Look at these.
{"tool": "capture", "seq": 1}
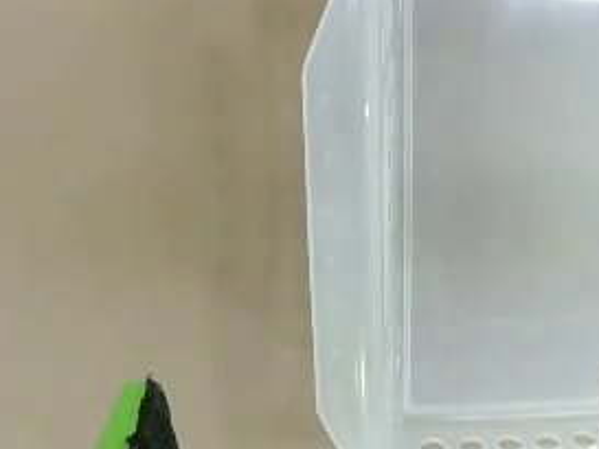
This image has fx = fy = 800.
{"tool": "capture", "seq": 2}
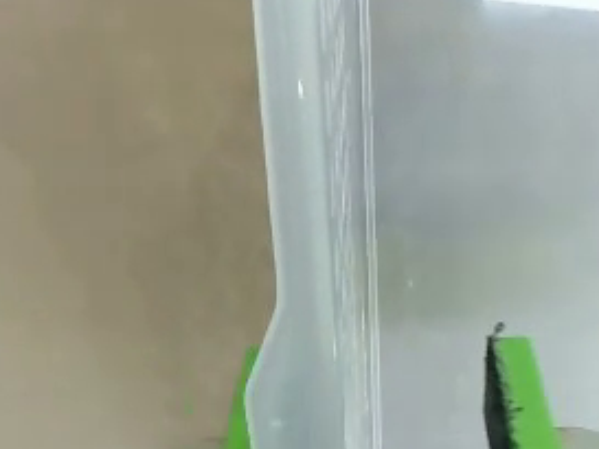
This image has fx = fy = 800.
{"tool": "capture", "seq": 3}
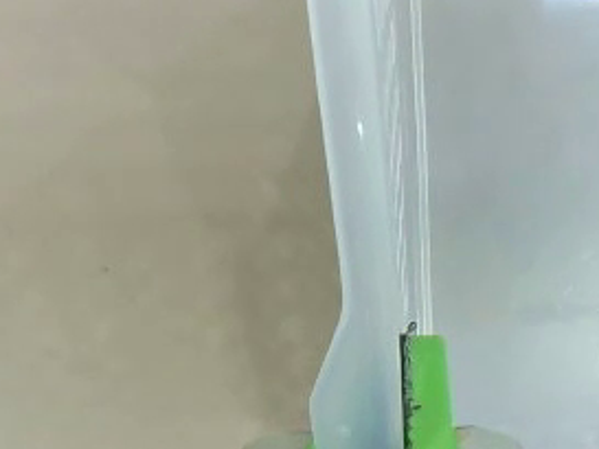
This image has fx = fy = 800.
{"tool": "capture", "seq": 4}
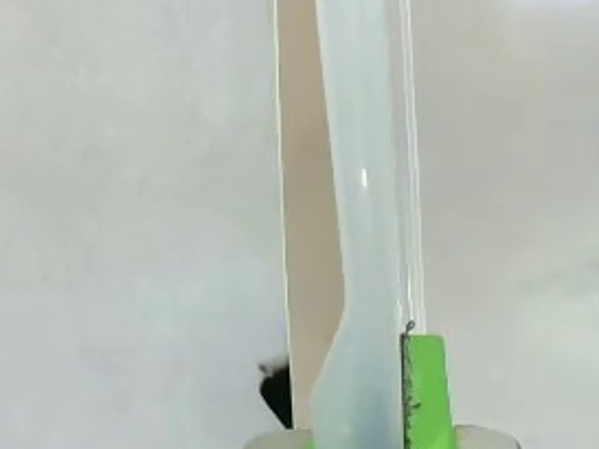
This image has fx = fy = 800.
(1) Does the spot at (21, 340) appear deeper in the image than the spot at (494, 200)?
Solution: Yes.
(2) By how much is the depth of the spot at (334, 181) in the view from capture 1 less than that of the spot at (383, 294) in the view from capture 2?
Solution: 4.5 centimetres.
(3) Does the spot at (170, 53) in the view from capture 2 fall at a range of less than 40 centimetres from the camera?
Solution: Yes.
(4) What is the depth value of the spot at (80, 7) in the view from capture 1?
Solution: 20.4 centimetres.
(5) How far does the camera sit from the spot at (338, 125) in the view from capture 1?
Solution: 13.6 centimetres.
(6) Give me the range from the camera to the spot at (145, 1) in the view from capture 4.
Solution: 117.7 centimetres.
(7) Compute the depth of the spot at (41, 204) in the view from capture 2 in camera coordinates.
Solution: 17.9 centimetres.
